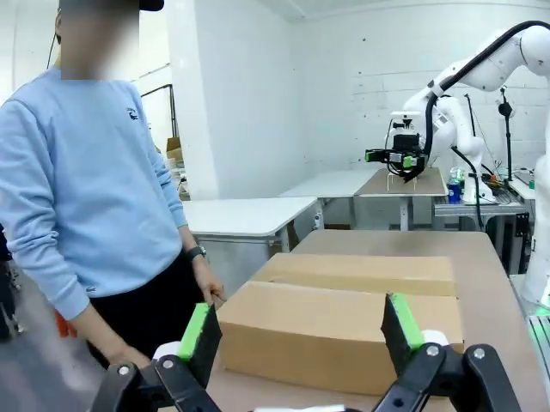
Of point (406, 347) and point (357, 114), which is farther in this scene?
point (357, 114)

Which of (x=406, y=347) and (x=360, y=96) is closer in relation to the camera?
(x=406, y=347)

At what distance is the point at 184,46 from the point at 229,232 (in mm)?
1374

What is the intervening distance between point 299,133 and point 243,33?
130.1cm

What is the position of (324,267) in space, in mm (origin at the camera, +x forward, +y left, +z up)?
(549, -88, -102)

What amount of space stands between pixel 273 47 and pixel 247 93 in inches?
31.55

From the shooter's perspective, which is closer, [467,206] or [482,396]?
[482,396]

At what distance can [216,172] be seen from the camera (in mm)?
1997

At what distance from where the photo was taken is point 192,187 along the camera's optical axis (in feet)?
6.783

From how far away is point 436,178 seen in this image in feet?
6.981

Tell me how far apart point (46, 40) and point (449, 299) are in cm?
454.6

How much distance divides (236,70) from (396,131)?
1785 mm

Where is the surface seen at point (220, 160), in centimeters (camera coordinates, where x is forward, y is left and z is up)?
(203.5, 36.3, 33.1)

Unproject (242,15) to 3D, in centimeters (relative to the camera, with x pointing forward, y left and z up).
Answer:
(222.2, 26.7, 161.0)

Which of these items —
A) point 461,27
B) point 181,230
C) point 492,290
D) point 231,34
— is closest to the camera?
point 492,290

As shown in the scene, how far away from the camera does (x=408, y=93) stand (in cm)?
284.0

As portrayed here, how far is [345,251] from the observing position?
0.860 meters

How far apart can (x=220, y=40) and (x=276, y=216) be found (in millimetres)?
1460

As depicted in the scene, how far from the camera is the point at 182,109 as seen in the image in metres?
1.935

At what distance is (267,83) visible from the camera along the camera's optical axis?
2.647 metres

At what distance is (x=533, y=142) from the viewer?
2.397m

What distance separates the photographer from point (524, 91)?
2278 millimetres

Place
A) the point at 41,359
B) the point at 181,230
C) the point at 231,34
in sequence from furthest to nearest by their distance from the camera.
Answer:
the point at 231,34 > the point at 41,359 > the point at 181,230
